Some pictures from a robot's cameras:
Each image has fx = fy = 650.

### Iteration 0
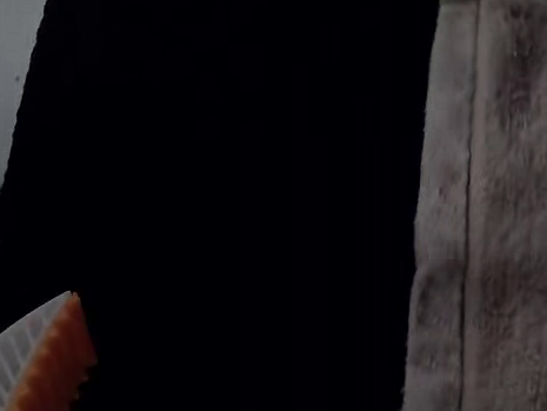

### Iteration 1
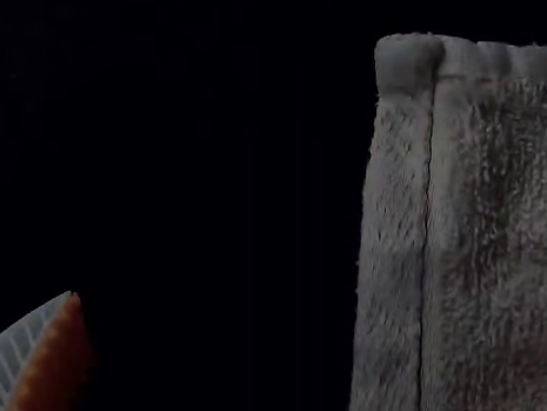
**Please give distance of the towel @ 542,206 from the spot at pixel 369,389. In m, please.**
0.049

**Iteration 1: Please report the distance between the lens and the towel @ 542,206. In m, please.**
0.119

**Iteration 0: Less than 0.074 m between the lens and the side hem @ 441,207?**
No

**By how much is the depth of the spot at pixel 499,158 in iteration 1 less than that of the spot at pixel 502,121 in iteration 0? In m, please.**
0.042

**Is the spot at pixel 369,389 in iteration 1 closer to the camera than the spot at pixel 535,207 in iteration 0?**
Yes

